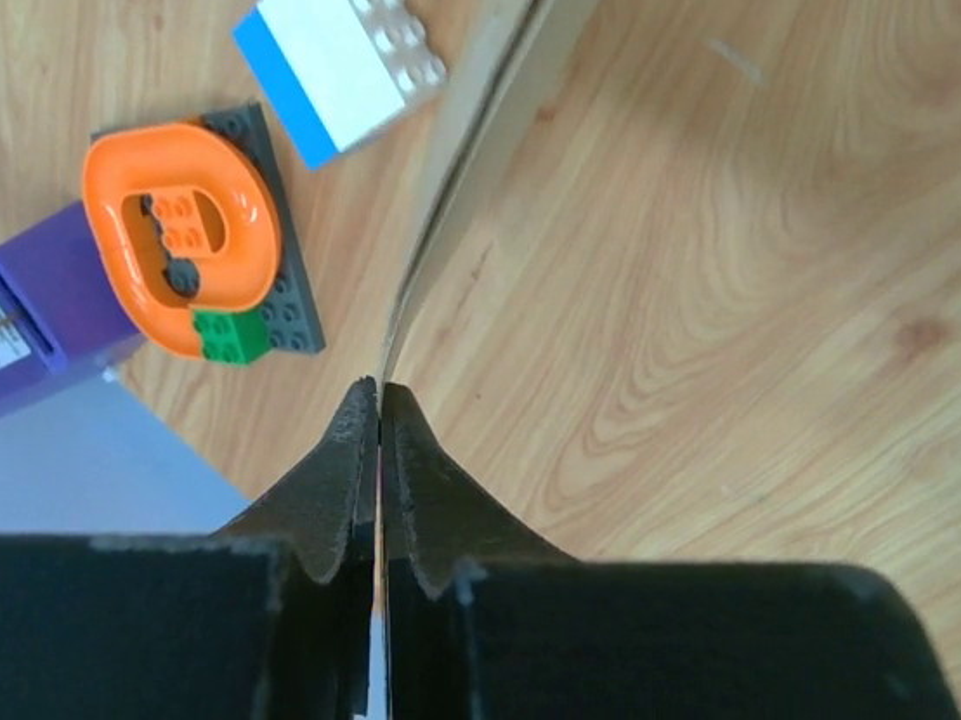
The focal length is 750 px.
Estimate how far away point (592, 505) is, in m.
0.34
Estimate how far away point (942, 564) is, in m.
0.26
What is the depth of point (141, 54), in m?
0.38
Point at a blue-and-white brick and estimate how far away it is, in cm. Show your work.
Location: (330, 37)
Opposite edges: (263, 86), (403, 6)
Apparent span = √((403 - 263)² + (86 - 6)²) = 161 px
Actual span ≈ 6.4 cm
Depth = focal length · actual span / apparent span = 750 · 6.4 / 161 = 29.8 cm
